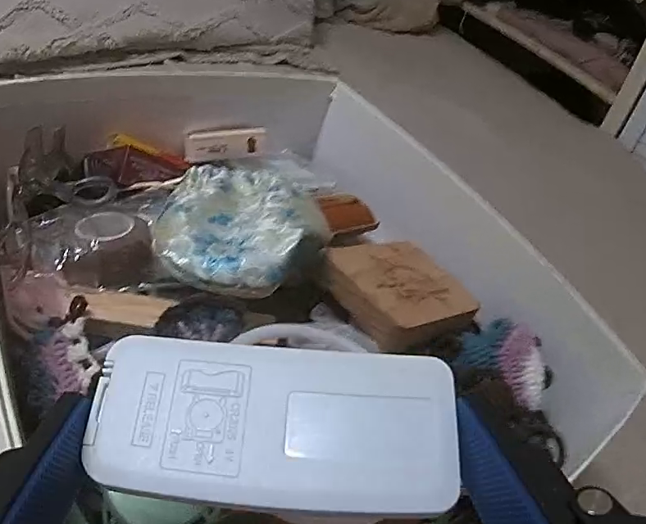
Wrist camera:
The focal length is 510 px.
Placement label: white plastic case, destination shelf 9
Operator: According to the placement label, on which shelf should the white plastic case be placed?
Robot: The white plastic case should be placed on shelf 9.
Operator: Is the pale blue-white plastic case at pixel x=274, y=431 nearer the camera than the spot at x=557, y=497, or is it the reverse?
Robot: Of the two, the pale blue-white plastic case at pixel x=274, y=431 and the spot at x=557, y=497, the one nearest the camera is the spot at x=557, y=497.
Operator: Can you tell how far the wooden block at pixel x=405, y=292 is from the camera?
Robot: The depth at the wooden block at pixel x=405, y=292 is 25.0 cm.
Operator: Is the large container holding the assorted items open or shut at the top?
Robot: Open at the top
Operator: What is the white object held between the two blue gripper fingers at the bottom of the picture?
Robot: A white plastic case
Operator: Distance of the blue-speckled pouch at pixel x=233, y=235 from the lens?
Robot: Judging by eye, the blue-speckled pouch at pixel x=233, y=235 is 22.7 cm from the camera.
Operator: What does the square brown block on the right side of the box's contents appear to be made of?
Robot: It appears to be made of wood.
